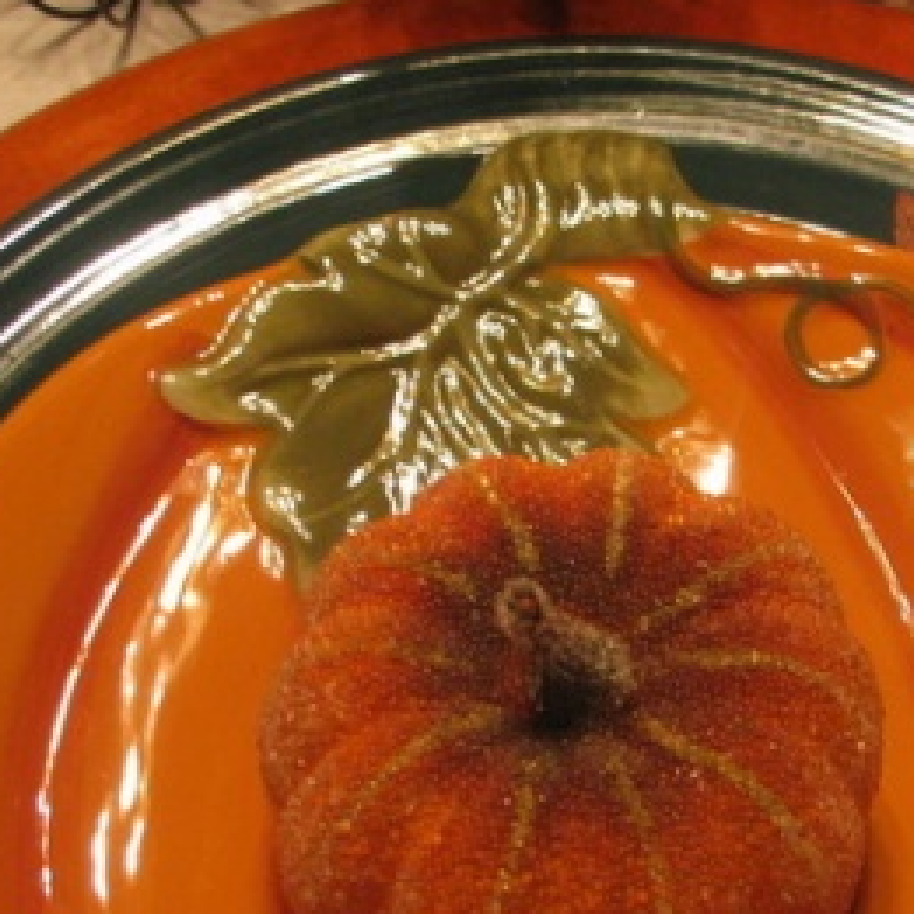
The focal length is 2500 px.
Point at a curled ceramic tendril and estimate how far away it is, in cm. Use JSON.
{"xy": [870, 323], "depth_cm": 36.3}
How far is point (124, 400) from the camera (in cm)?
35.1
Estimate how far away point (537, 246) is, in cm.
37.0
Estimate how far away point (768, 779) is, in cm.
31.0
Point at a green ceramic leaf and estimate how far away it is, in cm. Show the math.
Position in the image: (449, 337)
Endpoints: (253, 471), (695, 197)
Span in the image = sqrt((695 - 253)^2 + (471 - 197)^2) = 520 px
Physical span ≈ 7.6 cm
Distance from the camera = focal length * physical span / span in the image = 2500 * 7.6 / 520 = 36.5 cm
